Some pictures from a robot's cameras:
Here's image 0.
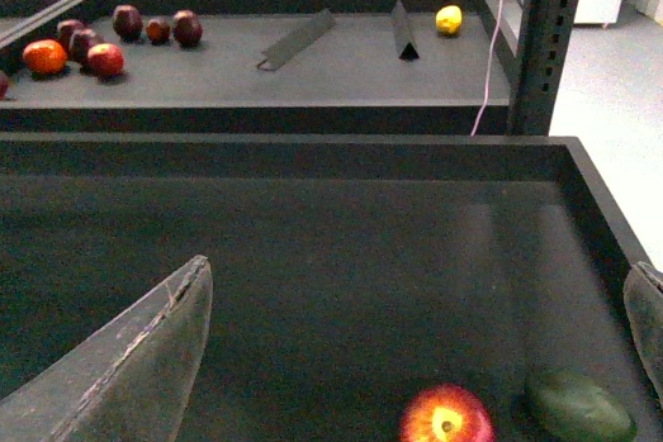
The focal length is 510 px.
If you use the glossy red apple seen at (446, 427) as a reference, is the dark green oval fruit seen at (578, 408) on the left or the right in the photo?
right
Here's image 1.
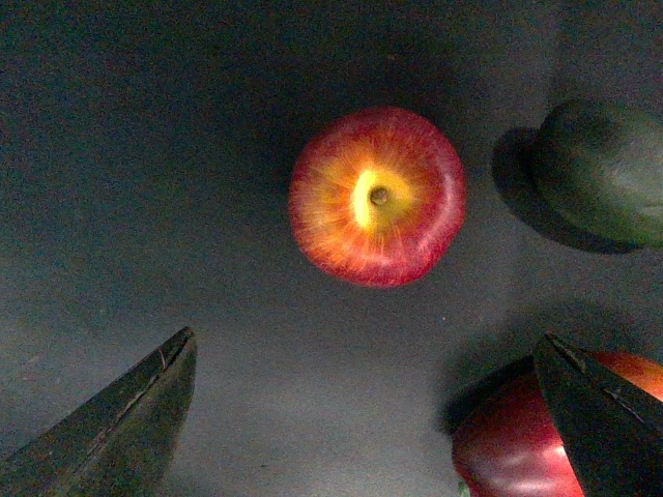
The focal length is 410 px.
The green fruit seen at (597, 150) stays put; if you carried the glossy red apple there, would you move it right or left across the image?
right
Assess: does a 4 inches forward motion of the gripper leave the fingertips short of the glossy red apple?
no
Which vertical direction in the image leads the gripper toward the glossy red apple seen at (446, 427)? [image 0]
down
